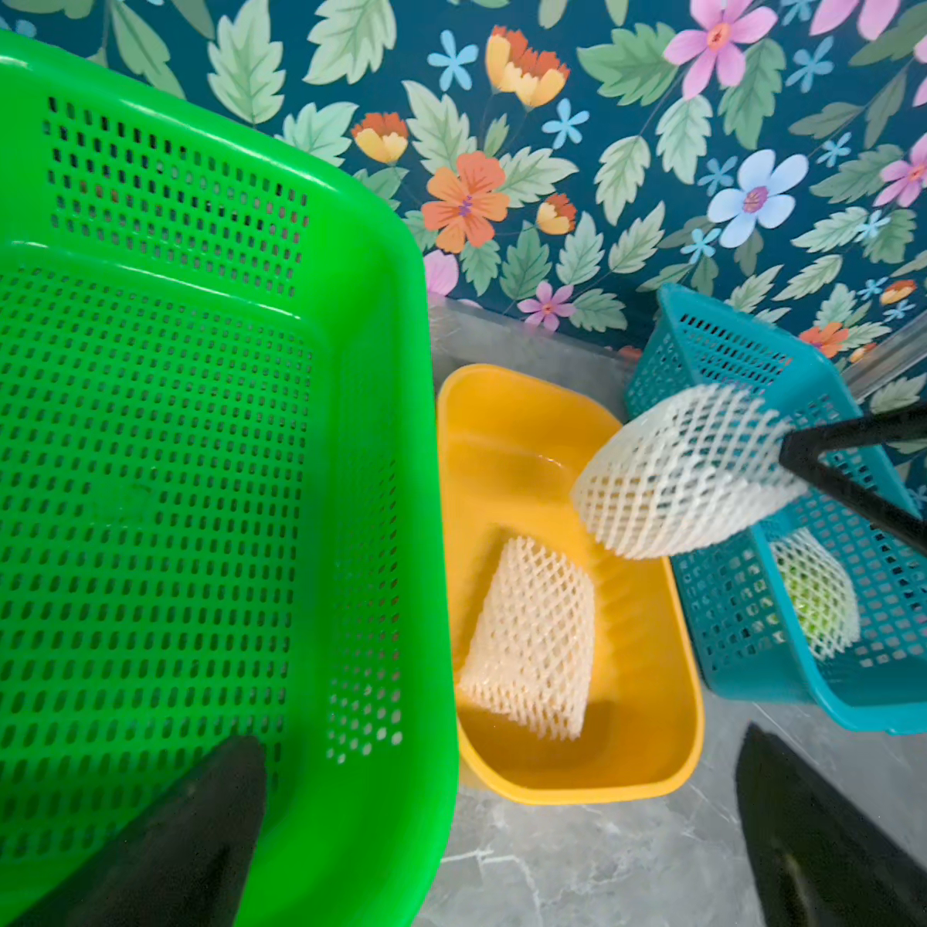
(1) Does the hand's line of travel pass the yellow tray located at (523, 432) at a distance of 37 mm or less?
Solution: no
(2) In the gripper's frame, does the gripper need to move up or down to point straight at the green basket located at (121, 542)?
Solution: down
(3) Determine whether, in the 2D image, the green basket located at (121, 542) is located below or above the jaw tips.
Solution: above
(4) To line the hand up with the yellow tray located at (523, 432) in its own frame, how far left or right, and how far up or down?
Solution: right by 9 mm, then down by 71 mm
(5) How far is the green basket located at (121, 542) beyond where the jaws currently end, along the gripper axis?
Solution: roughly 150 mm
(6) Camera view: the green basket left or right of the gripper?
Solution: left
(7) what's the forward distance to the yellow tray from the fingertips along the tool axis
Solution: roughly 307 mm
